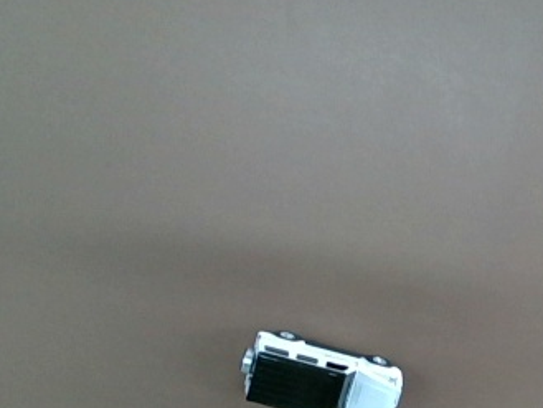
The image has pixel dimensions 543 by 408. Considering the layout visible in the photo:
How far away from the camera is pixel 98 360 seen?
56.4 cm

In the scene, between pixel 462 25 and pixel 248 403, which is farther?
pixel 248 403

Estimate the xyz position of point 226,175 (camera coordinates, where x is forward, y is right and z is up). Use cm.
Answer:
(53.8, -3.5, 2.2)

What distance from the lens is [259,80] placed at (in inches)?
20.77

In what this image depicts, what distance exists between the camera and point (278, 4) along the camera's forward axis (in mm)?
521

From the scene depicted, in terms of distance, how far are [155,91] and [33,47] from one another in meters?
0.102

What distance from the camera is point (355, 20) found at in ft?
1.688

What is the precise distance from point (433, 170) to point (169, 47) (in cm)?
23.4

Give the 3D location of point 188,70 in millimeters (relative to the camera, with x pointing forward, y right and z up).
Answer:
(534, -64, 106)

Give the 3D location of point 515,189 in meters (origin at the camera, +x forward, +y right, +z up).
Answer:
(0.509, 0.201, 0.013)

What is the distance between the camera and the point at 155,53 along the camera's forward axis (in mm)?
536

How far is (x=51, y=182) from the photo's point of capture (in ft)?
1.822

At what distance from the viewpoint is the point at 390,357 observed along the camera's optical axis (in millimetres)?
534

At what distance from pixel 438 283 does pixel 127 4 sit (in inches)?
13.22

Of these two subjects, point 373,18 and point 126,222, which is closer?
point 373,18

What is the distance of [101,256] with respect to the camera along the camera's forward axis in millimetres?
556

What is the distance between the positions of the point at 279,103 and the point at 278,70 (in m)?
0.026

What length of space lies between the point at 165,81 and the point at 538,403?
0.415 metres

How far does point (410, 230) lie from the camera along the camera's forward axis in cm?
52.3

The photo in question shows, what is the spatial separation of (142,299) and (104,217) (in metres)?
0.075

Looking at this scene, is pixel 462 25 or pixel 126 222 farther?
pixel 126 222
